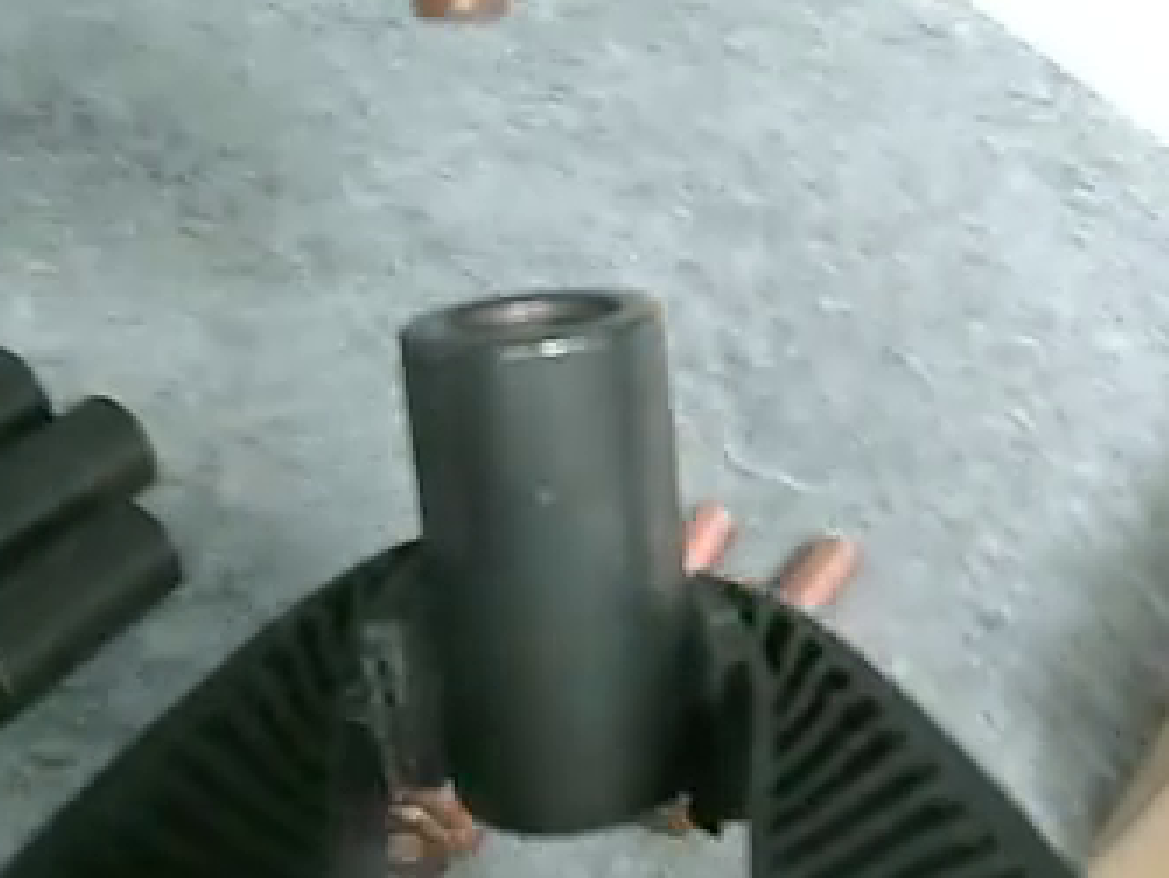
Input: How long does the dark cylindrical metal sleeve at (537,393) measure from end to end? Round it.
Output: Approximately 4 cm.
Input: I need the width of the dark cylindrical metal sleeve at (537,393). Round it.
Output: Approximately 2 cm.
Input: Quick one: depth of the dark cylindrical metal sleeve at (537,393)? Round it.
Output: Approximately 11 cm.
